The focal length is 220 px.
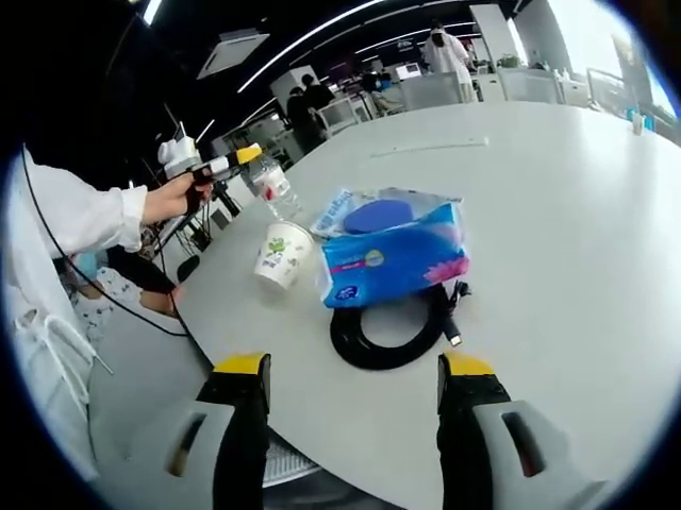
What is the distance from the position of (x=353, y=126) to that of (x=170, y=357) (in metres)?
1.220

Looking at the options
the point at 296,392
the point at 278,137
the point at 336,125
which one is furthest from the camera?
the point at 278,137

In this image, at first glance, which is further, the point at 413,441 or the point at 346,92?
the point at 346,92

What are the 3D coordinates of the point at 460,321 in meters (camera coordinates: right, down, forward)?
(0.092, 0.053, 0.166)

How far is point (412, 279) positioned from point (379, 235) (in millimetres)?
56

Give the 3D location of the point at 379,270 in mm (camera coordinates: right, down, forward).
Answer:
(26, 11, 199)

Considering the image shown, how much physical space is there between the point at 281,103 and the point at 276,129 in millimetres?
718

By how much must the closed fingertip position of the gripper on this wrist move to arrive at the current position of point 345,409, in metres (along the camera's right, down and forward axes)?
(-0.015, 0.067, 0.023)

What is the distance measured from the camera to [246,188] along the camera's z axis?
198.8 cm

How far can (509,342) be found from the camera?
131 millimetres

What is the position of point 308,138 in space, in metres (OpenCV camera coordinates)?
(-0.697, -2.002, 3.322)

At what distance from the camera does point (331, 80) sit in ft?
9.212

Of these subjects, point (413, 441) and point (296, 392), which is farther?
point (296, 392)

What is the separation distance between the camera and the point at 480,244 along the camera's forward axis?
0.209 m

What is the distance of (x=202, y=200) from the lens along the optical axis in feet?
1.173

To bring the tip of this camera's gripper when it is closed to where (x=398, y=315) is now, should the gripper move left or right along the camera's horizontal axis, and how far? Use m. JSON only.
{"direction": "right", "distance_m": 0.033}

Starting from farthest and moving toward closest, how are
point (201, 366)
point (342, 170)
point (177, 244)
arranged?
point (177, 244) > point (342, 170) > point (201, 366)

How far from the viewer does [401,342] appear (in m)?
0.174

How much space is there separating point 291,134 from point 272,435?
458.9 cm

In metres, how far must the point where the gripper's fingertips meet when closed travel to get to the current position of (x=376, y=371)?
0.055

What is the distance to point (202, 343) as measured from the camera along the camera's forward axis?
0.940 feet

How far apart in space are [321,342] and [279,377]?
0.194 feet

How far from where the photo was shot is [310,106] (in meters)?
2.885

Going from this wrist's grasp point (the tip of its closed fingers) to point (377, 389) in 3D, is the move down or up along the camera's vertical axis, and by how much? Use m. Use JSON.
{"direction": "down", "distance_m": 0.049}

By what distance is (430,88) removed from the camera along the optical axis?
1089 millimetres

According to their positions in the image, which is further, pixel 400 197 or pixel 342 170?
pixel 342 170

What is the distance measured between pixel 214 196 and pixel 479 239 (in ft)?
2.662
